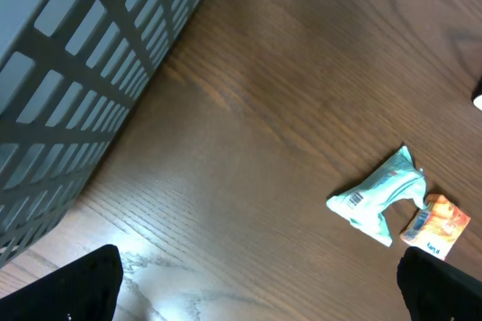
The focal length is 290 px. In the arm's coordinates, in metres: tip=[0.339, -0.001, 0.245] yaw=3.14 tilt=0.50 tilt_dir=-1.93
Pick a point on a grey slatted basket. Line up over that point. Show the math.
Grey slatted basket: at (35, 94)
Spot straight below the gripper: (216, 189)
Error right in the image ≈ -0.091 m
Error up in the image ≈ 0.062 m
Image right, in the arm's axes = (cos(yaw), sin(yaw)) = (cos(3.14), sin(3.14)) = (-1.000, 0.002)
Image up, in the arm's axes = (-sin(yaw), cos(yaw)) = (-0.002, -1.000)
Move = error right × image right + error up × image up = -0.091 × (-1.000, 0.002) + 0.062 × (-0.002, -1.000) = (0.091, -0.062) m
Goal = tip + move = (0.339, -0.001) + (0.091, -0.062) = (0.430, -0.063) m
Distance to move = √(0.091² + (-0.062)²) = 0.110 m
Lined up to begin with (within 0.02 m)? 0.110 ≥ 0.02, so no
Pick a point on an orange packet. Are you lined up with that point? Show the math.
Orange packet: at (437, 226)
Spot straight below the gripper: (216, 189)
Error right in the image ≈ 0.269 m
Error up in the image ≈ -0.044 m
Image right, in the arm's axes = (cos(yaw), sin(yaw)) = (cos(3.14), sin(3.14)) = (-1.000, 0.002)
Image up, in the arm's axes = (-sin(yaw), cos(yaw)) = (-0.002, -1.000)
Move = error right × image right + error up × image up = 0.269 × (-1.000, 0.002) + (-0.044) × (-0.002, -1.000) = (-0.269, 0.045) m
Goal = tip + move = (0.339, -0.001) + (-0.269, 0.045) = (0.070, 0.044) m
Distance to move = √((-0.269)² + 0.045²) = 0.273 m
Lined up (within 0.02 m)? 0.273 ≥ 0.02, so no
